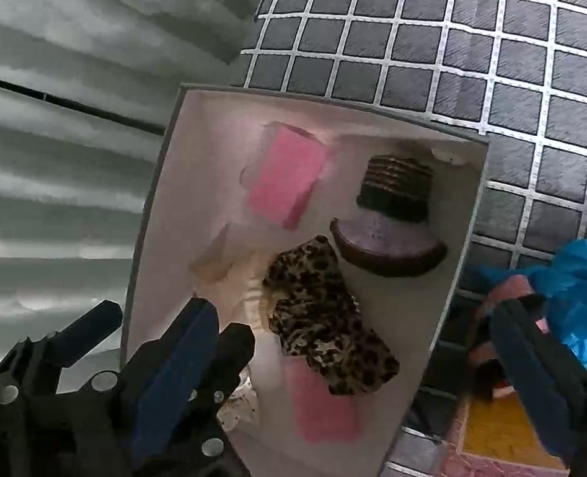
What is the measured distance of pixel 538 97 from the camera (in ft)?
0.681

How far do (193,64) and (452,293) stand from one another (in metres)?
0.863

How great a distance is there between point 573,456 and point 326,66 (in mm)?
299

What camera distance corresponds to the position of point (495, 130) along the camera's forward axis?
224 mm

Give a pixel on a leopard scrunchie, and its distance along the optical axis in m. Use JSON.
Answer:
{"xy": [327, 329], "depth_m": 0.230}

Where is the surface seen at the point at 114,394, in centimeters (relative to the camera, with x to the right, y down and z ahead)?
(-4.2, 3.6, 7.5)

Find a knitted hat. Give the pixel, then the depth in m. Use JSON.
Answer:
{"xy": [391, 218], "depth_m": 0.215}

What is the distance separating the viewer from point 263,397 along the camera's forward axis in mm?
303

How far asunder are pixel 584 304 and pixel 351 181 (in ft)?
0.583

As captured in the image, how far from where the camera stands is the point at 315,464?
0.932ft

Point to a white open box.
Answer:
(458,263)

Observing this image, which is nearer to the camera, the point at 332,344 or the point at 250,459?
the point at 332,344

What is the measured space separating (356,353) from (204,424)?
5.51 inches

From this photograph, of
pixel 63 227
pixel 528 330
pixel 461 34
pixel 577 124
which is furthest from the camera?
pixel 63 227

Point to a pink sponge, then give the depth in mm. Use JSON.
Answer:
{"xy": [284, 175], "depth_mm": 283}

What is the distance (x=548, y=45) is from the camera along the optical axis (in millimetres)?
200

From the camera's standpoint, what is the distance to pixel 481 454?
0.406ft

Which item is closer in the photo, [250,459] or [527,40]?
[527,40]

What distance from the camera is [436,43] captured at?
0.791 feet

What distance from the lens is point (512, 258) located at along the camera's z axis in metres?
0.220

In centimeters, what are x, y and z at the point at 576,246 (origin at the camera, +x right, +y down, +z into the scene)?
(15.6, 0.9, 17.0)
